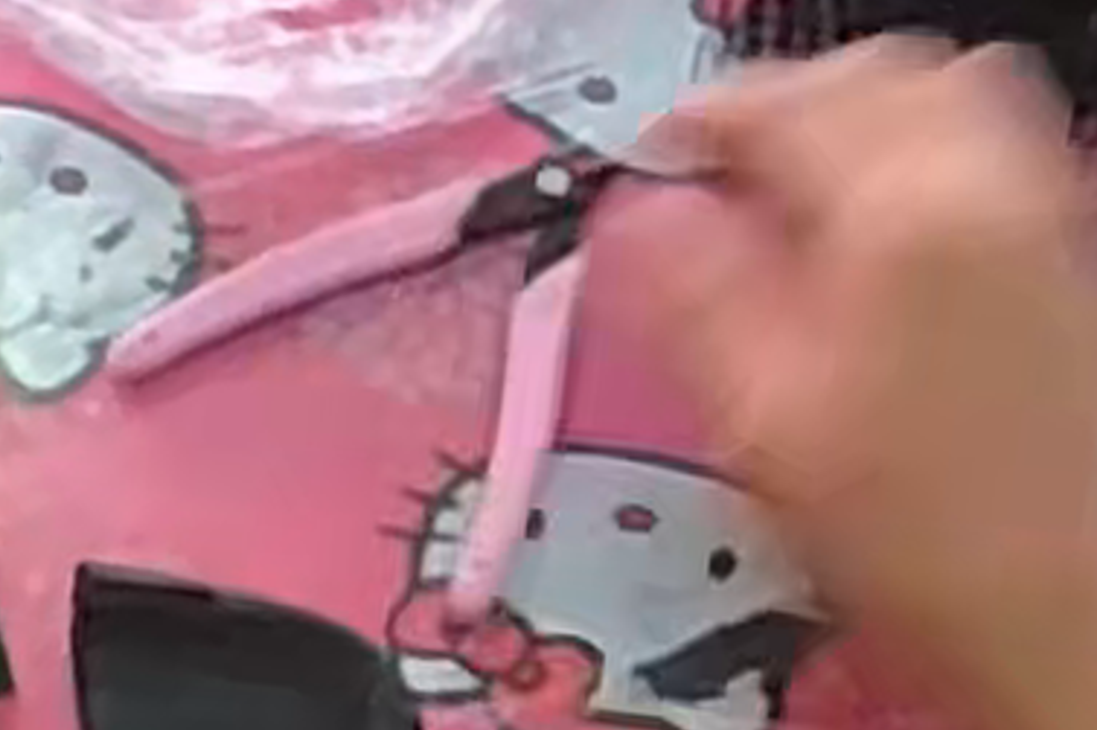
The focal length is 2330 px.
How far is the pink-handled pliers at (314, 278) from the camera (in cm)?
50.4
